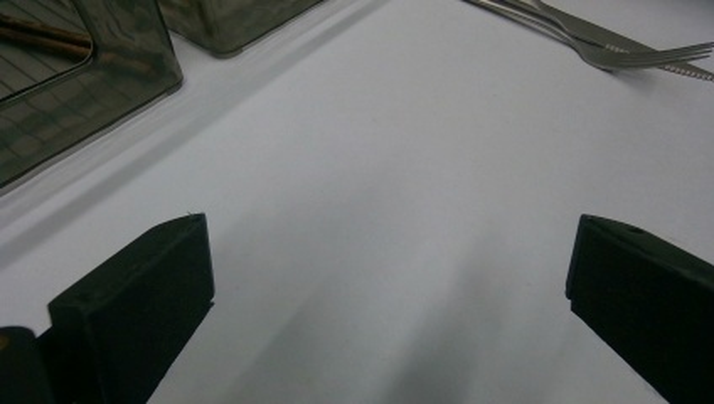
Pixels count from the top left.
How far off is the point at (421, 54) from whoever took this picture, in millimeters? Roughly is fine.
222
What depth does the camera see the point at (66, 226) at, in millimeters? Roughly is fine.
142
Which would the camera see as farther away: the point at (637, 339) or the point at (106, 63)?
point at (106, 63)
